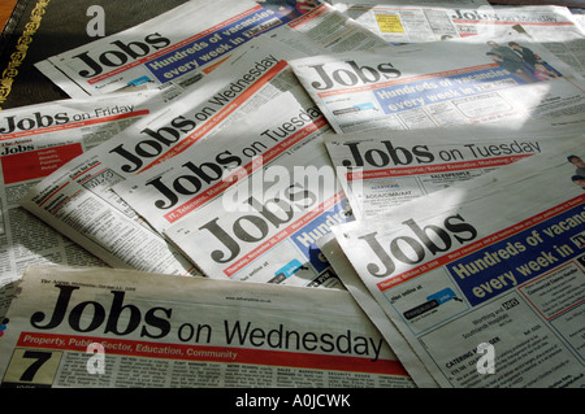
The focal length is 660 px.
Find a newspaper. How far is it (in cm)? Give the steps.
Position in the image: (147, 148)
Opposite edges: (69, 236), (285, 47)
Size in pixels = √((285 − 69)² + (236 − 47)²) = 287 px
Actual size ≈ 31.0 cm
Depth = focal length × actual size ÷ size in pixels = 660 × 31.0 ÷ 287 = 71.3 cm
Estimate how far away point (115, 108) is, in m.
0.779
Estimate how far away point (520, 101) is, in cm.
80.8
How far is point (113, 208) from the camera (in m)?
0.677
